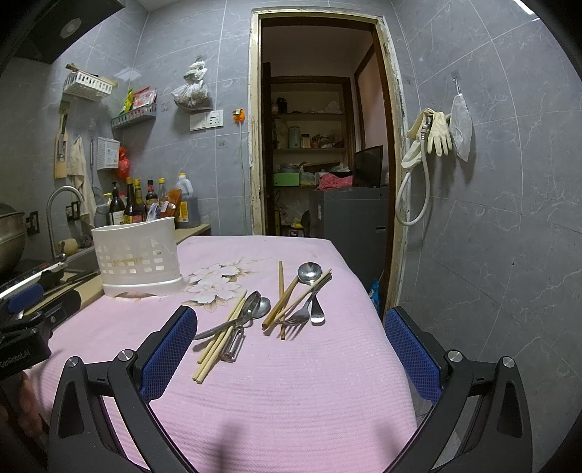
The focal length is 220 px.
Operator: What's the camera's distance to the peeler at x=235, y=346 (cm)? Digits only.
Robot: 22.3
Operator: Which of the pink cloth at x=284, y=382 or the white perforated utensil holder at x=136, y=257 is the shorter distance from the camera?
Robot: pink cloth
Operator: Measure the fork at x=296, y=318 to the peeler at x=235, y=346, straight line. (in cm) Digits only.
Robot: 8.6
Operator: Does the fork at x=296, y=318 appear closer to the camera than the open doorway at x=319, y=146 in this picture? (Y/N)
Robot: Y
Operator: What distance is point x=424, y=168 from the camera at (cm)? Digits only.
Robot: 78.4
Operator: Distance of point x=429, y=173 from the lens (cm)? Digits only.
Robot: 83.8
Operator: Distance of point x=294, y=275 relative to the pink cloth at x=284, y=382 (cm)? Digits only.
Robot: 24.5
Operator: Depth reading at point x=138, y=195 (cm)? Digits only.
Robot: 85.2
